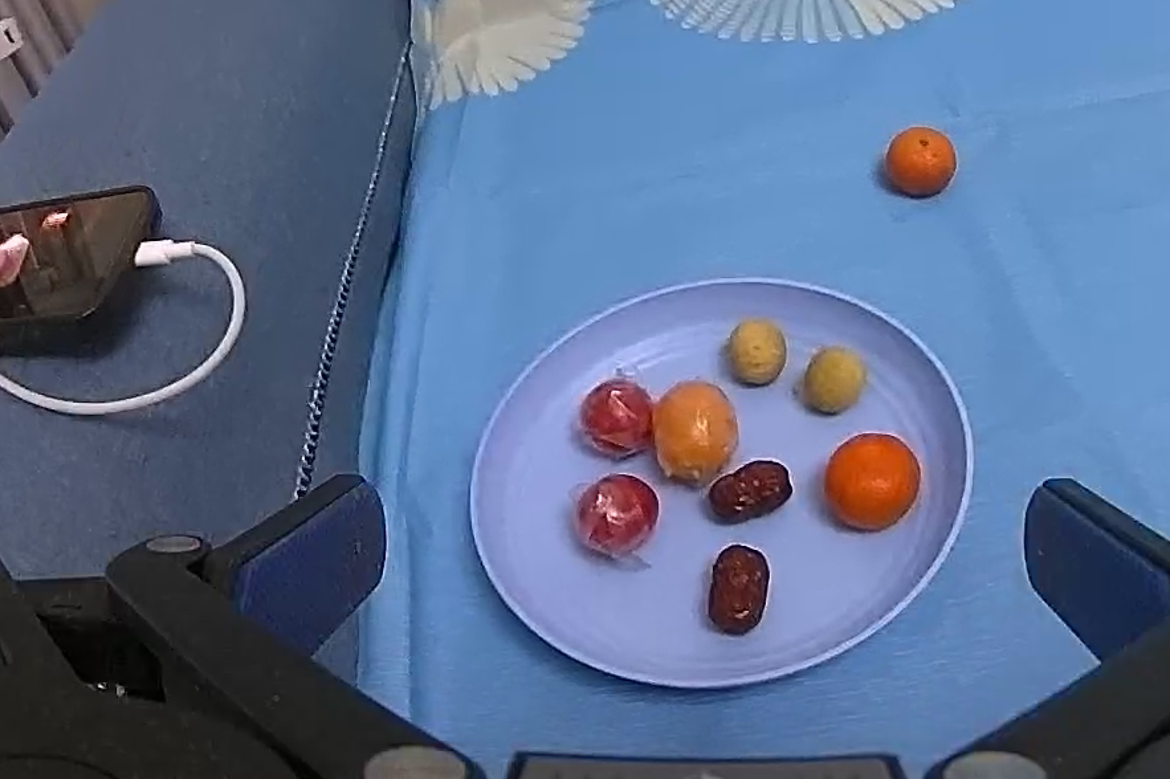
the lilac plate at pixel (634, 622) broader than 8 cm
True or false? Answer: True
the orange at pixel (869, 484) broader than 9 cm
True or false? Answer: False
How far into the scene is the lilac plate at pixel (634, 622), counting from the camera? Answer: The camera is 35.7 cm from the lilac plate at pixel (634, 622).
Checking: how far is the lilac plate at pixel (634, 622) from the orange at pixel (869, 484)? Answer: 10.5 cm
